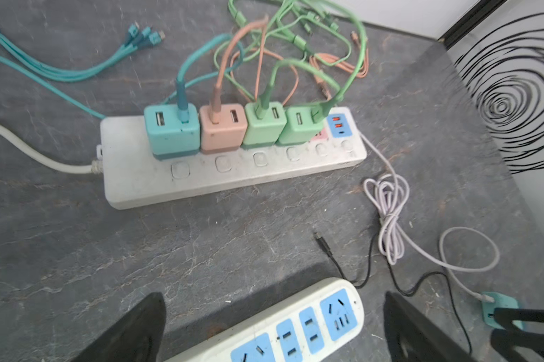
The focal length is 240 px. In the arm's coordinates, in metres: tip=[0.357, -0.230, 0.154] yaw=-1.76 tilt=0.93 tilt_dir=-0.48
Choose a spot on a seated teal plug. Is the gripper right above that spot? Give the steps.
Seated teal plug: pixel (172, 129)
Where the gripper would land: (217, 286)
Gap right in the image: about -0.057 m
Gap up in the image: about 0.109 m
Image right, in the arm's axes = (cos(yaw), sin(yaw)) = (cos(-1.76), sin(-1.76)) = (-0.188, -0.982)
Image up, in the arm's axes = (-sin(yaw), cos(yaw)) = (0.982, -0.188)
Move = gap right * image right + gap up * image up = -0.057 * (-0.188, -0.982) + 0.109 * (0.982, -0.188) = (0.118, 0.035) m
Target = tip + move = (0.357, -0.230) + (0.118, 0.035) = (0.475, -0.195) m
Distance to move = sqrt(0.118^2 + 0.035^2) = 0.123 m
Lined up (within 0.02 m)? 0.123 >= 0.02, so no
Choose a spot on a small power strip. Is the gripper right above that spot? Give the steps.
Small power strip: pixel (269, 341)
Where the gripper would land: (217, 286)
Gap right in the image: about 0.043 m
Gap up in the image: about -0.039 m
Image right, in the arm's axes = (cos(yaw), sin(yaw)) = (cos(-1.76), sin(-1.76)) = (-0.188, -0.982)
Image up, in the arm's axes = (-sin(yaw), cos(yaw)) = (0.982, -0.188)
Move = gap right * image right + gap up * image up = 0.043 * (-0.188, -0.982) + (-0.039) * (0.982, -0.188) = (-0.046, -0.035) m
Target = tip + move = (0.357, -0.230) + (-0.046, -0.035) = (0.311, -0.265) m
Distance to move = sqrt((-0.046)^2 + (-0.035)^2) = 0.058 m
Lined up (within 0.02 m)? 0.058 >= 0.02, so no
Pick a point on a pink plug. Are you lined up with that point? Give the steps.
Pink plug: pixel (223, 125)
Where the gripper would land: (217, 286)
Gap right in the image: about -0.017 m, ignoring height (the point only appears right of the landing spot because of the viewpoint)
Gap up in the image: about 0.122 m
Image right, in the arm's axes = (cos(yaw), sin(yaw)) = (cos(-1.76), sin(-1.76)) = (-0.188, -0.982)
Image up, in the arm's axes = (-sin(yaw), cos(yaw)) = (0.982, -0.188)
Move = gap right * image right + gap up * image up = -0.017 * (-0.188, -0.982) + 0.122 * (0.982, -0.188) = (0.123, -0.006) m
Target = tip + move = (0.357, -0.230) + (0.123, -0.006) = (0.480, -0.236) m
Distance to move = sqrt(0.123^2 + (-0.006)^2) = 0.123 m
Lined up (within 0.02 m)? 0.123 >= 0.02, so no
